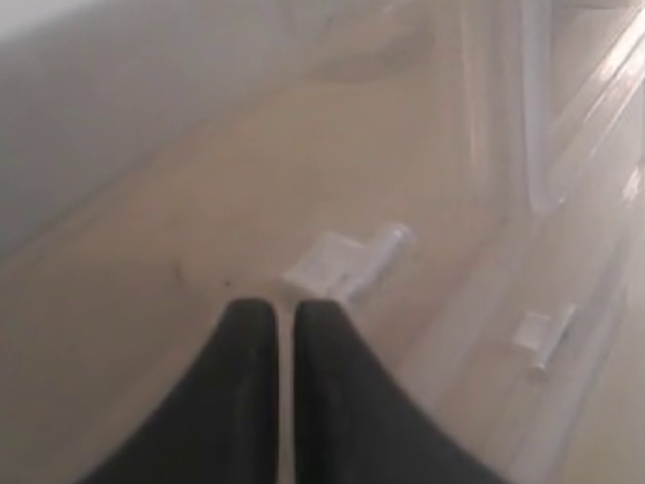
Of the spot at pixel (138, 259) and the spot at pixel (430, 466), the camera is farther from the spot at pixel (138, 259).
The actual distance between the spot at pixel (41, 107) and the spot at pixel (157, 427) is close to 3.3 centimetres.
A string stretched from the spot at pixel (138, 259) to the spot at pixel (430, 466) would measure 5.2 centimetres.
